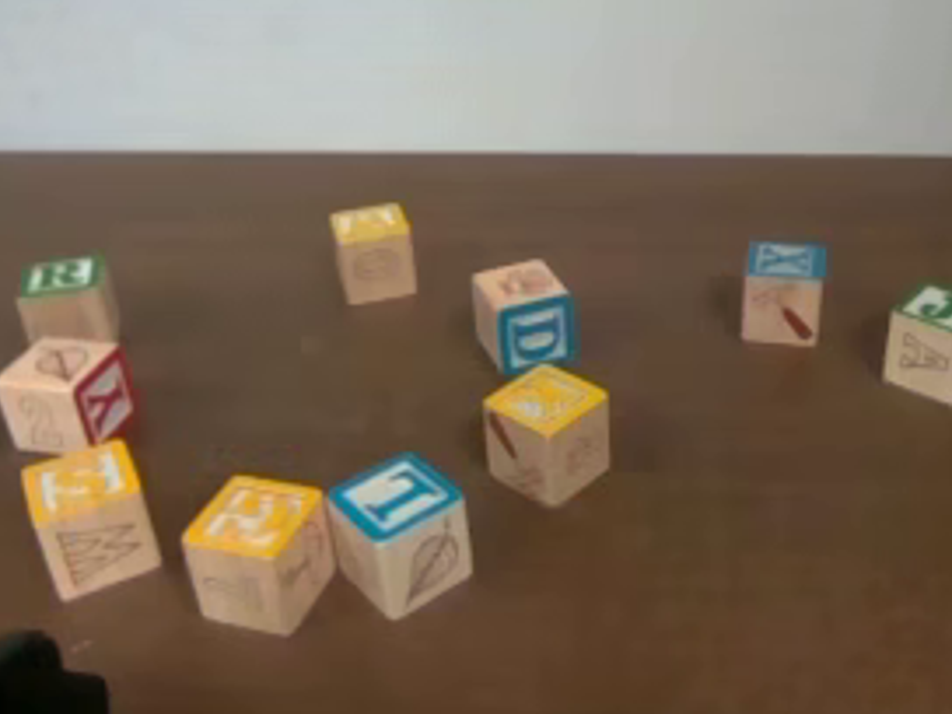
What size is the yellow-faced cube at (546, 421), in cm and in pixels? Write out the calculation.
Actual size ≈ 4.6 cm
Edge pixels: (546, 365), (546, 502)
Size in the image = 502 - 365 = 137 px
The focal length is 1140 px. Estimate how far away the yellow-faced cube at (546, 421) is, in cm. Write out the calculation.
Distance = focal length * actual size / size in the image = 1140 * 4.6 / 137 = 38.3 cm
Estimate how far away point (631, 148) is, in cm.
64.1
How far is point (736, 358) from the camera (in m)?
0.458
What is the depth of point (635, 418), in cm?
42.2
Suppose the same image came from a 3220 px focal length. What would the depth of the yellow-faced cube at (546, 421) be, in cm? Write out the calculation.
Distance = focal length * actual size / size in the image = 3220 * 4.6 / 137 = 108.1 cm
